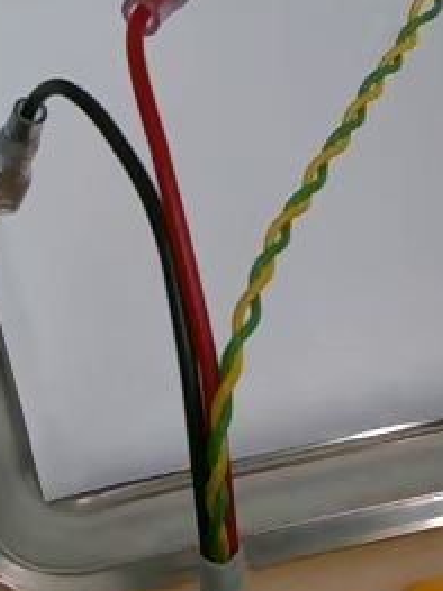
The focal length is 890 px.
Estimate the real-world distance between the point at 437,311 and the point at 239,437.
My estimate is 7.4 centimeters.
Estimate how far the point at 309,151 lies from the point at 329,410 in the physical scene.
That's roughly 8.1 centimeters.
Where along the depth axis is the point at 309,151, counting from the camera?
It's 26.6 centimeters away.
The point at 329,410 is how far from the camera?
Maybe 28.2 centimeters.
